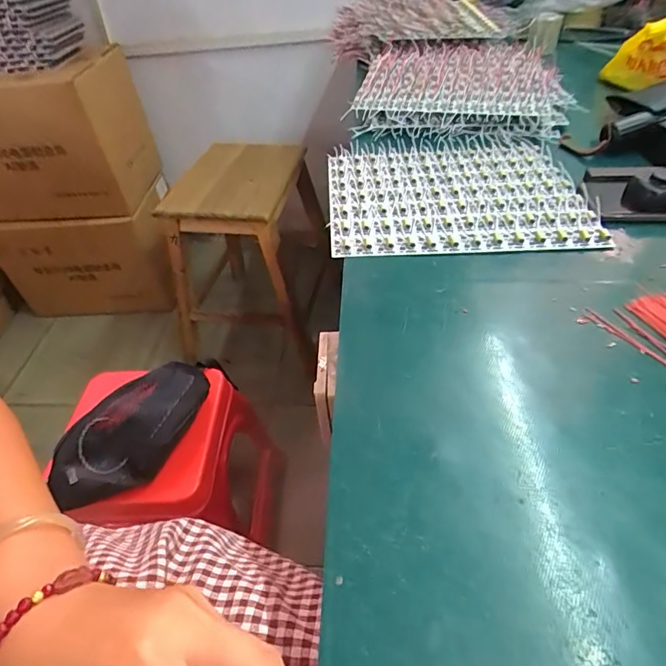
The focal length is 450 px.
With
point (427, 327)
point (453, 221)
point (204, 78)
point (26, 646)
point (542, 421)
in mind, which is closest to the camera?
point (26, 646)

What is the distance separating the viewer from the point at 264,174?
1.148 meters

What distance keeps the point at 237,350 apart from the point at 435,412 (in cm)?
106.4

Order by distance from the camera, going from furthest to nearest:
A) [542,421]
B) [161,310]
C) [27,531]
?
[161,310] → [542,421] → [27,531]

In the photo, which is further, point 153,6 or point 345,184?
point 153,6

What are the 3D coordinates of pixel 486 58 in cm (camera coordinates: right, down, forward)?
(26.3, -46.8, 76.1)

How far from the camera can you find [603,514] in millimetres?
273

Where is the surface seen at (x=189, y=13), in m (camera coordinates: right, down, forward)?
(-0.349, -0.776, 1.086)

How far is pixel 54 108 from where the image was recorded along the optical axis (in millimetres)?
1074

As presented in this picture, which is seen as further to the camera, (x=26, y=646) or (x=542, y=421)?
(x=542, y=421)

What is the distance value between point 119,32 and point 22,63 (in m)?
0.311

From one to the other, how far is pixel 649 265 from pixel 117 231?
124.2cm

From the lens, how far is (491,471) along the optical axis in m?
0.293

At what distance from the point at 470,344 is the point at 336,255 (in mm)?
172

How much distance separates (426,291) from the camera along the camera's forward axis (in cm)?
41.8

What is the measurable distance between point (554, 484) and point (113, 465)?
1.921 feet

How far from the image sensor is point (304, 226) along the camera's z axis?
5.169 ft

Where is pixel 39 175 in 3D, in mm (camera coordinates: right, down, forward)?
(-759, -408, 1155)

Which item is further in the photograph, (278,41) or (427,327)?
(278,41)

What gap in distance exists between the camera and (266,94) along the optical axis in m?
1.244

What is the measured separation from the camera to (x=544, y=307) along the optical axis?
0.395m

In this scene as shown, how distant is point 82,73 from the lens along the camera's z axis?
1067 millimetres

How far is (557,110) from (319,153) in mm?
753
